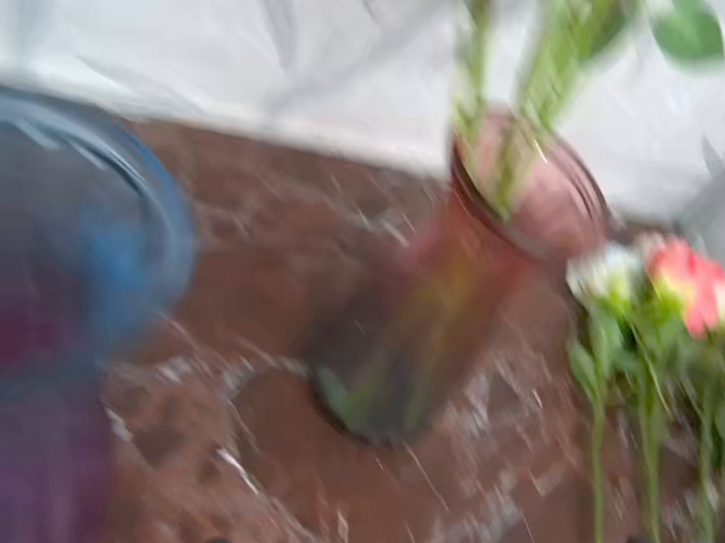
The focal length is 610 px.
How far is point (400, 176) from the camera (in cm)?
62.2
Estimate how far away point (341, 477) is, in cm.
40.4
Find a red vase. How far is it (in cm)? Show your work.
Position in the image: (397, 353)
Edge pixels: (327, 410), (569, 148)
Span in pixels = sqrt((569 - 327)^2 + (410 - 148)^2) = 357 px
Real span ≈ 22.6 cm
Depth = focal length * real span / span in pixels = 610 * 22.6 / 357 = 38.6 cm
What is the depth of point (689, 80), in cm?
70.9
